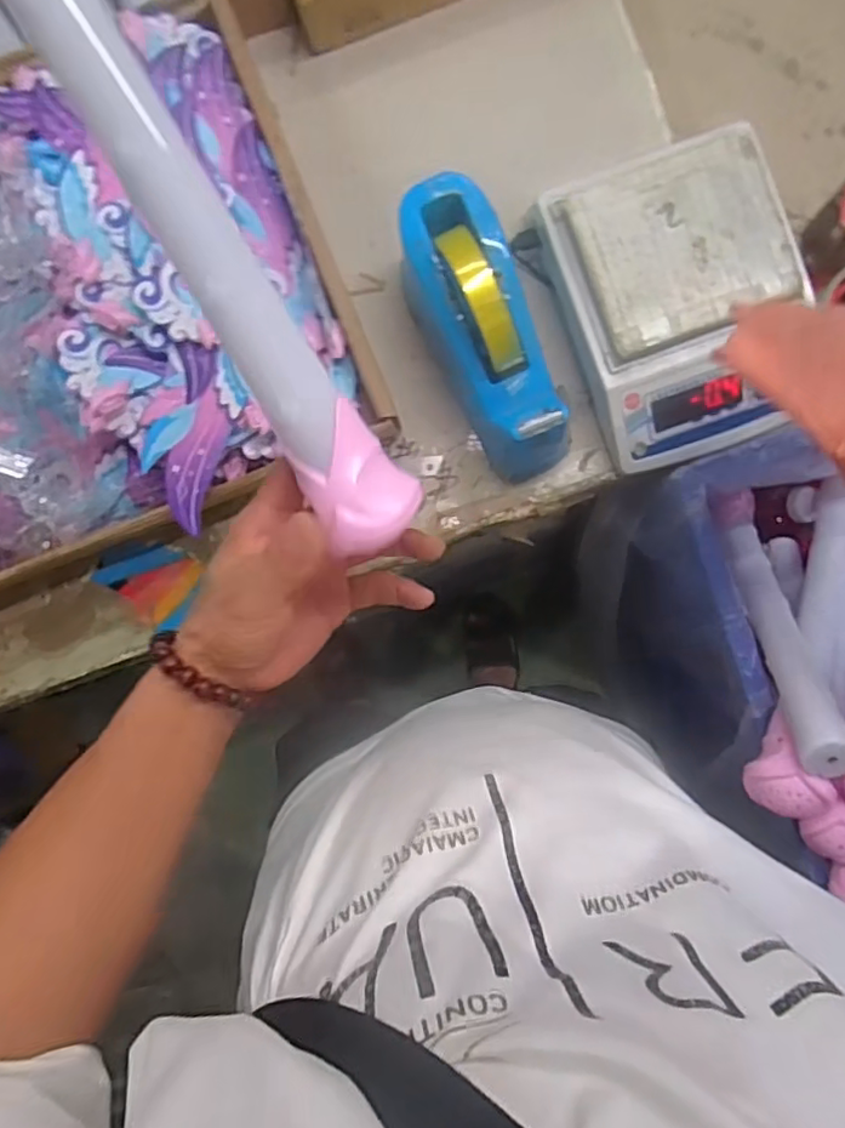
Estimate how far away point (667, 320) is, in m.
0.493
